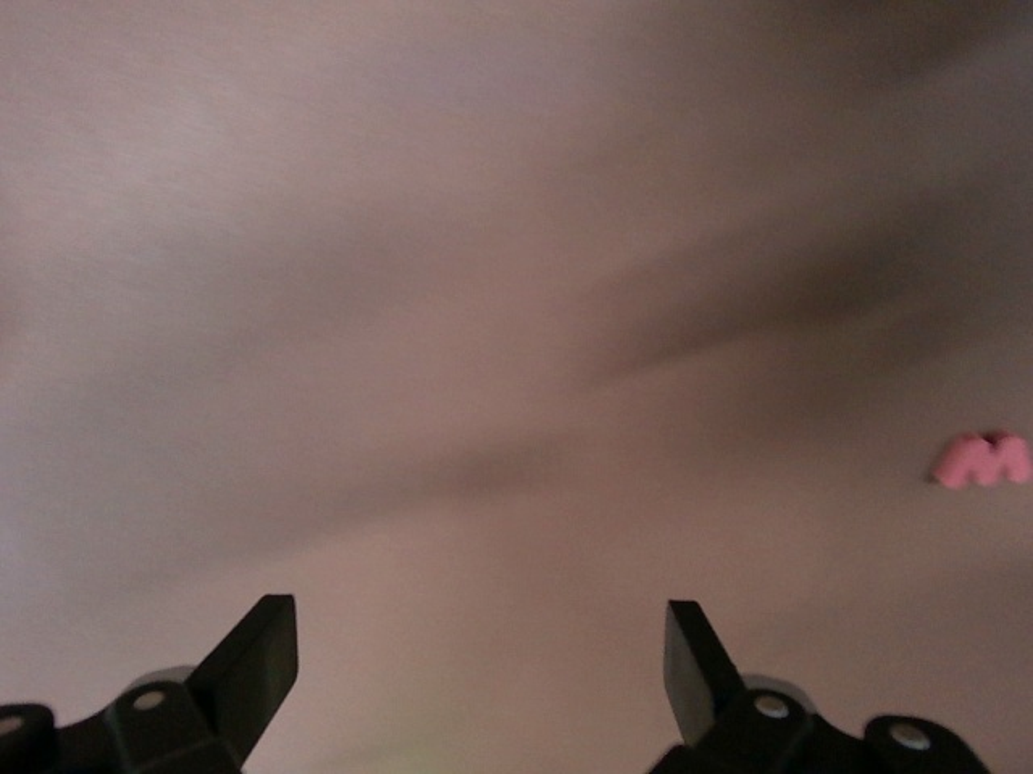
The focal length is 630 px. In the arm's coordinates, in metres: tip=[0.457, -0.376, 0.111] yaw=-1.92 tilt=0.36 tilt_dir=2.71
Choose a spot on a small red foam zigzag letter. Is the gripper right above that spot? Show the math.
Small red foam zigzag letter: pixel (974, 458)
Spot straight below the gripper: (504, 417)
Error right in the image ≈ 0.204 m
Error up in the image ≈ -0.019 m
Image right, in the arm's axes = (cos(yaw), sin(yaw)) = (cos(-1.92), sin(-1.92)) = (-0.342, -0.940)
Image up, in the arm's axes = (-sin(yaw), cos(yaw)) = (0.940, -0.342)
Move = error right × image right + error up × image up = 0.204 × (-0.342, -0.940) + (-0.019) × (0.940, -0.342) = (-0.088, -0.185) m
Target = tip + move = (0.457, -0.376) + (-0.088, -0.185) = (0.369, -0.561) m
Distance to move = √((-0.088)² + (-0.185)²) = 0.205 m
Lined up (within 0.02 m)? 0.205 ≥ 0.02, so no
